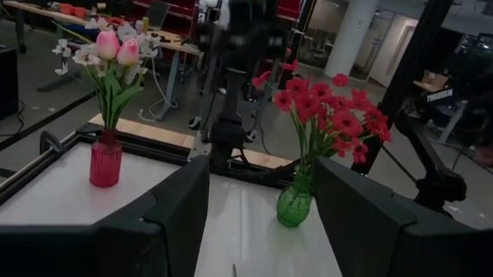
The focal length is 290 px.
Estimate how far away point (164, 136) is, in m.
0.85
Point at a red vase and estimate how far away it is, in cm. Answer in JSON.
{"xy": [106, 148], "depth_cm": 57.8}
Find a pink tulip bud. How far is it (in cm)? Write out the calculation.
Position in the image: (106, 40)
Opposite edges: (107, 31), (107, 59)
Size in the image = 59 - 31 = 28 px
Real size ~ 4.4 cm
Distance from the camera = focal length * real size / size in the image = 290 * 4.4 / 28 = 45.6 cm
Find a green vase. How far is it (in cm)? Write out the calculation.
Position in the image: (293, 200)
Opposite edges: (294, 179), (294, 227)
Size in the image = 227 - 179 = 48 px
Real size ~ 11.0 cm
Distance from the camera = focal length * real size / size in the image = 290 * 11.0 / 48 = 66.5 cm
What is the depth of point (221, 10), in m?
2.56
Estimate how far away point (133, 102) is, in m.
3.12
